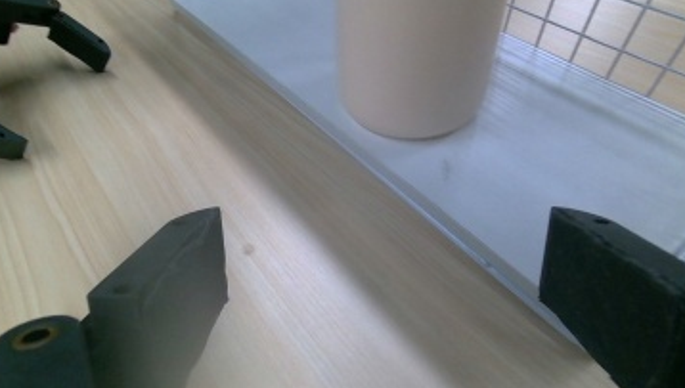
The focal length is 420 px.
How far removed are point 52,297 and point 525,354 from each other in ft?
0.685

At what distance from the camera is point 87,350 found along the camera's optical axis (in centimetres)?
6.0

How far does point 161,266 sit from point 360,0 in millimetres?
149

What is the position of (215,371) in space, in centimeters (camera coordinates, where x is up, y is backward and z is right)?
(-7.1, -16.4, -5.1)

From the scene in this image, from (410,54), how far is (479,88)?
49 millimetres

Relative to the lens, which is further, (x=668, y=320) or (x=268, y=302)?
(x=268, y=302)

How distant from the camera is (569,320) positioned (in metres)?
0.089

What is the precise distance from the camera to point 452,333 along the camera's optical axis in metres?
0.170

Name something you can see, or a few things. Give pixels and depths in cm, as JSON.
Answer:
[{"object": "cup", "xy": [418, 46], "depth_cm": 18.1}]

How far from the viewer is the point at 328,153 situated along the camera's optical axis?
24.3 centimetres

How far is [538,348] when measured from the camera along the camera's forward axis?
164mm

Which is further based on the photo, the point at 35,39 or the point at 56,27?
the point at 35,39

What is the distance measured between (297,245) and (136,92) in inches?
7.06

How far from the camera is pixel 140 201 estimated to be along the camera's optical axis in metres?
0.226

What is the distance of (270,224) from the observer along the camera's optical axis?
211 mm

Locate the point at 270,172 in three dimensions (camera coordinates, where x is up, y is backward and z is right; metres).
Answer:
(0.012, -0.235, -0.040)

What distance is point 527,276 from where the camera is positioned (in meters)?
0.169

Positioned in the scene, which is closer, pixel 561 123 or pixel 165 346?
pixel 165 346
